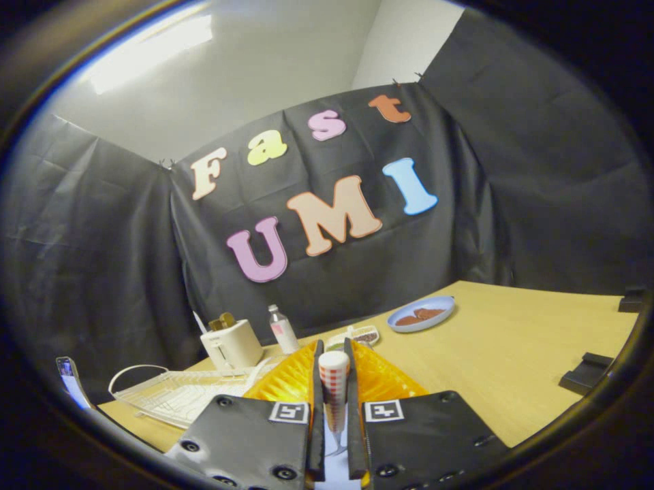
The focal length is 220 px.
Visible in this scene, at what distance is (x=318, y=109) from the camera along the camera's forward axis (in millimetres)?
1050

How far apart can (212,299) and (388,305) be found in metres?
0.887

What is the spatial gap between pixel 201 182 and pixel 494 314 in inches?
57.80

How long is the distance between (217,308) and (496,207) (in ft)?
4.882

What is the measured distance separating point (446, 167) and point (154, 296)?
5.062ft

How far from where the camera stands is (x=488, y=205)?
789 millimetres

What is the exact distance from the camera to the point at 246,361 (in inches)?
20.51

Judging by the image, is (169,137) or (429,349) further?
(169,137)

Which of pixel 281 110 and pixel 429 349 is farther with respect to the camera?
pixel 281 110

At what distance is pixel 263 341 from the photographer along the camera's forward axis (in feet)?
3.257

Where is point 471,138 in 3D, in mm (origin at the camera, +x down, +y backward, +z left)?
(-613, -801, -696)

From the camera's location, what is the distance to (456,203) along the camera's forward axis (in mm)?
841

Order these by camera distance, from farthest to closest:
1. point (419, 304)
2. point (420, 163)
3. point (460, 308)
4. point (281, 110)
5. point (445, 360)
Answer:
1. point (281, 110)
2. point (420, 163)
3. point (419, 304)
4. point (460, 308)
5. point (445, 360)

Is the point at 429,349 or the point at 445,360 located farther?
the point at 429,349

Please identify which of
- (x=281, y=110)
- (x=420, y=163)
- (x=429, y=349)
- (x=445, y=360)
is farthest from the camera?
(x=281, y=110)

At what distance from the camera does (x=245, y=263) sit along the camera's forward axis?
104.9cm

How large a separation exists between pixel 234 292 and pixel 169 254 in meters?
0.462

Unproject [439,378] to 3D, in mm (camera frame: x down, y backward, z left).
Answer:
(238, -255, -174)

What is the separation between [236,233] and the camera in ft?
3.491

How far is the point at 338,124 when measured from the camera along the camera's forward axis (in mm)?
1021

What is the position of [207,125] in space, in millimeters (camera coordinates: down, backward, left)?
(-1137, -1385, 994)

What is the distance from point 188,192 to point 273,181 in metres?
0.577

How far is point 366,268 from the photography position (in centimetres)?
95.1
